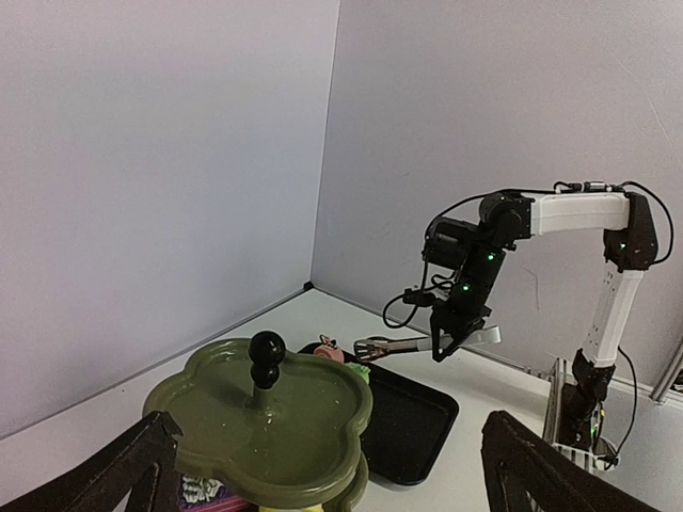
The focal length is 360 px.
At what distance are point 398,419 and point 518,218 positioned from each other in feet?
1.329

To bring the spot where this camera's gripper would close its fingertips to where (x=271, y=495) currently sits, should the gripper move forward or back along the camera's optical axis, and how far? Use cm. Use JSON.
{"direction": "forward", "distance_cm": 10.6}

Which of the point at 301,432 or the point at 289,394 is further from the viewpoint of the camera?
the point at 289,394

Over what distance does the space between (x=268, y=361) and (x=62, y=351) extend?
47.5 cm

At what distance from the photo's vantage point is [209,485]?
0.904 feet

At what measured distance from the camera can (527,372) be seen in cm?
80.1

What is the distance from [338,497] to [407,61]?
2.848 ft

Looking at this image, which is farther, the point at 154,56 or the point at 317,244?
the point at 317,244

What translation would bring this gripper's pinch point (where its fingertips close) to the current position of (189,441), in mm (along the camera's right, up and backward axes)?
(-107, -92, -143)

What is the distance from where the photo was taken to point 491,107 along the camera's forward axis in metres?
0.714

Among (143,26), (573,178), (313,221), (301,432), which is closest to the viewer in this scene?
(301,432)

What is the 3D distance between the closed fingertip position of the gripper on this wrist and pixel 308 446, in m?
0.198

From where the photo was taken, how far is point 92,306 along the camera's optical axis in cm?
52.6

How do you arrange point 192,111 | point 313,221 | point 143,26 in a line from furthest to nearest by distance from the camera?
point 313,221, point 192,111, point 143,26

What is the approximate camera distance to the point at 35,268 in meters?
0.424

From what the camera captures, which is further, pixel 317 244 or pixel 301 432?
pixel 317 244

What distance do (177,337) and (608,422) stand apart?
0.955m

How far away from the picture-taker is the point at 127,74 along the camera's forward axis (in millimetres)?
462

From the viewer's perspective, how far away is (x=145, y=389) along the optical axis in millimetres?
587

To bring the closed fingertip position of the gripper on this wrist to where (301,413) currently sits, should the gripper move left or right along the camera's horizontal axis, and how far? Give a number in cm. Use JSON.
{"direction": "left", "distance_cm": 2.6}

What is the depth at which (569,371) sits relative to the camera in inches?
28.70

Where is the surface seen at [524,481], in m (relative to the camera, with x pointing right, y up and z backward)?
(0.047, -0.057, -0.068)

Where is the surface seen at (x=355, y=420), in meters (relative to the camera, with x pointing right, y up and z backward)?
(0.021, -0.143, -0.282)

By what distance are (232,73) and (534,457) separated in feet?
2.398

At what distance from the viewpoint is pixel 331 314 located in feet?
3.108

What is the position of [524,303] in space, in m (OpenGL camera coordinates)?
(0.464, -0.128, -0.785)

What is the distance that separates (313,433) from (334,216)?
0.775 meters
